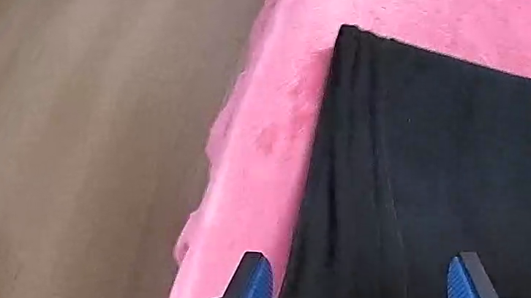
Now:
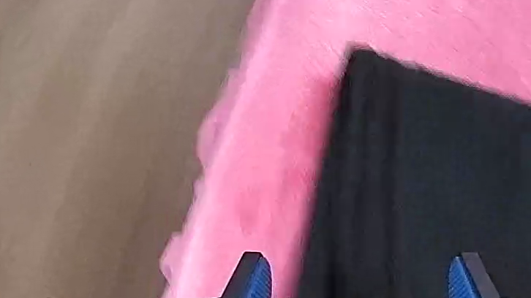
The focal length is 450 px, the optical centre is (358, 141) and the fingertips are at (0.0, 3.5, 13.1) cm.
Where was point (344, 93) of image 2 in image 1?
[335, 72]
